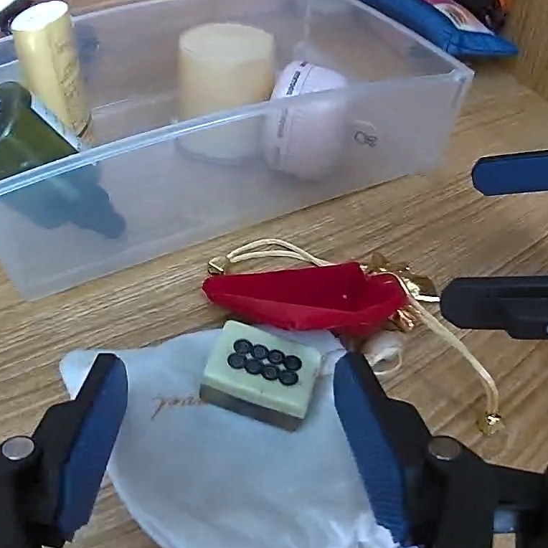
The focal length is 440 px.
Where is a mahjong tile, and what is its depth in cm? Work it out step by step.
Pixel: (262, 381)
Endpoints: (207, 357), (314, 392)
Size in the image = sqrt((314 - 207)**2 + (392 - 357)**2) = 113 px
Actual size ~ 3.5 cm
Depth = focal length * actual size / size in the image = 440 * 3.5 / 113 = 13.6 cm
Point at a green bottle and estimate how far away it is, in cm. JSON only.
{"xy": [16, 143], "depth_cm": 13.8}
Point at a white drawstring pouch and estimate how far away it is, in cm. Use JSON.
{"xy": [232, 476], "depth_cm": 11.5}
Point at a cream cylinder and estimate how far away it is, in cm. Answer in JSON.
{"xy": [224, 74], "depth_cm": 21.4}
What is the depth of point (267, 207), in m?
0.221
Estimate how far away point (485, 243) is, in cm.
22.5
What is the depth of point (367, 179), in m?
0.241
